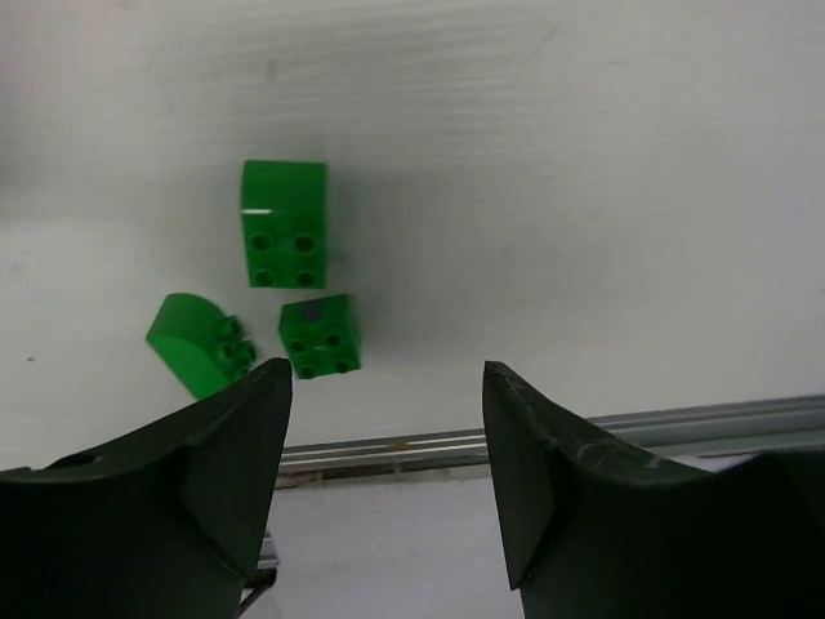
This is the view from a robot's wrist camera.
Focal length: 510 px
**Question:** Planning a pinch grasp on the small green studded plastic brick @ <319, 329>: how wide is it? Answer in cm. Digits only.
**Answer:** 3.3

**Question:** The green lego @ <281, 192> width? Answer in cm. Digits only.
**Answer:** 3.0

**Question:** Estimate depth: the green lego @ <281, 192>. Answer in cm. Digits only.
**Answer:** 19.0

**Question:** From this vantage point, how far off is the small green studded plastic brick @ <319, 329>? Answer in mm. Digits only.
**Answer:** 225

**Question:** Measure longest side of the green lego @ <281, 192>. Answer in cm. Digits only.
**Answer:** 4.9

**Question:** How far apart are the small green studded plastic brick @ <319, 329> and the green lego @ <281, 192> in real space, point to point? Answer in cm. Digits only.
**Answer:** 6.3

